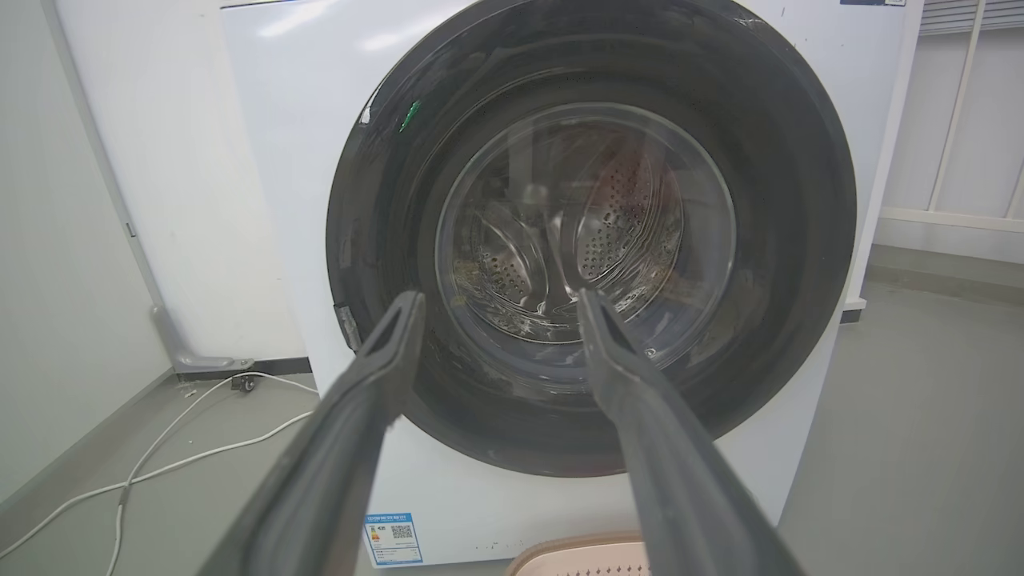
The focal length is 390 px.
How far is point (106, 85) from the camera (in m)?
0.79
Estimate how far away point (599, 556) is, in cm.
47.1
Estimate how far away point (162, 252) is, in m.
0.95
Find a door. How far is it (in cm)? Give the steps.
Position in the image: (384, 208)
Edge pixels: (326, 238), (853, 238)
Apparent size = 853 - 326 = 527 px
Real size ≈ 48.0 cm
Depth = focal length · real size / apparent size = 390 · 48.0 / 527 = 35.5 cm
